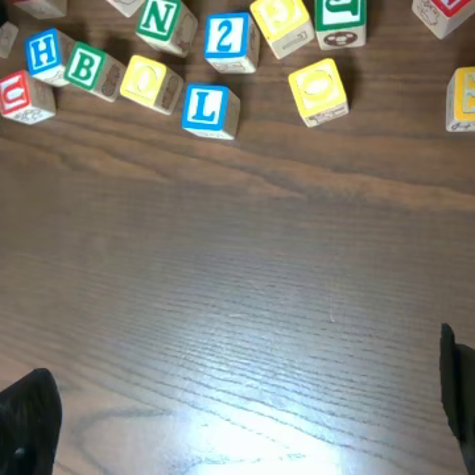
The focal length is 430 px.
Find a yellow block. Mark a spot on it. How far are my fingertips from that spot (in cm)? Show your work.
Where the fingertips would meet: at (235, 393), depth ~ 9.5 cm
Yellow block: at (144, 71), depth ~ 29.8 cm
Ahead = object depth - fingertip depth = 29.8 - 9.5 = 20.3 cm
Right of the fingertips ~ -6.4 cm
Down from the fingertips ~ -14.9 cm
Straight-line distance = sqrt(ahead**2 + right**2 + down**2) = sqrt(20.3**2 + (-6.4)**2 + (-14.9)**2) = 26.0 cm
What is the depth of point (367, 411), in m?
0.287
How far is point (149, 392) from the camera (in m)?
0.337
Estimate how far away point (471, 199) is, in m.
0.267
